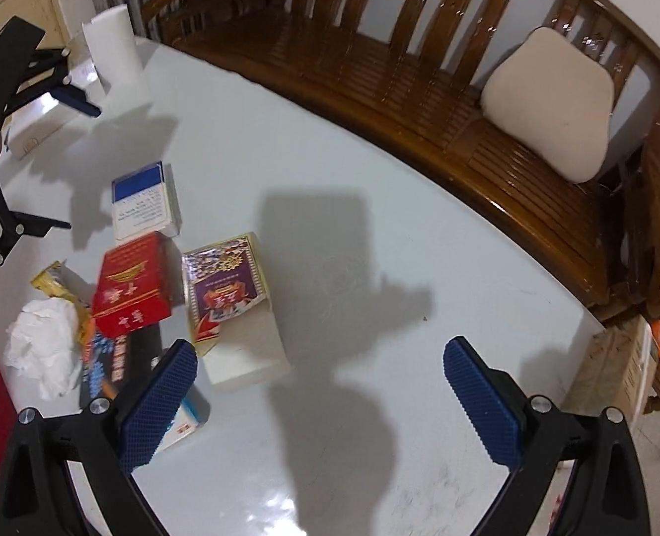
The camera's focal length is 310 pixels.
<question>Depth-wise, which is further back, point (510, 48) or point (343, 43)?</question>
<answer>Point (343, 43).</answer>
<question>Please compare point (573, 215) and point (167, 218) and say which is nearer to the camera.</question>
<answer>Point (167, 218).</answer>
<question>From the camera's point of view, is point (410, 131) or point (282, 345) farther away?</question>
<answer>Point (410, 131).</answer>
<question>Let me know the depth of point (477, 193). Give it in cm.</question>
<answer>About 63.0 centimeters.</answer>
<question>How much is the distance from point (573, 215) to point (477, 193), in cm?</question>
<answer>About 37.7 centimeters.</answer>
